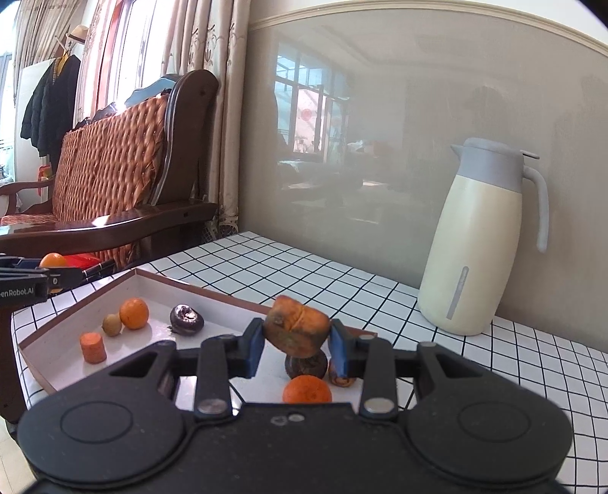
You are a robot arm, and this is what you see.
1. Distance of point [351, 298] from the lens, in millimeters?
435 millimeters.
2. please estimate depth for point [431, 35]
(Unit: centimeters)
35.0 centimeters.
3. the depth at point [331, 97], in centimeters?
50.5 centimeters.
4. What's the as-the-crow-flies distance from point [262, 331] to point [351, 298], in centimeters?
32.7 centimeters.
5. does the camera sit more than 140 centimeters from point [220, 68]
No.
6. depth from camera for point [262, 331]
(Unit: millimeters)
125 millimeters.
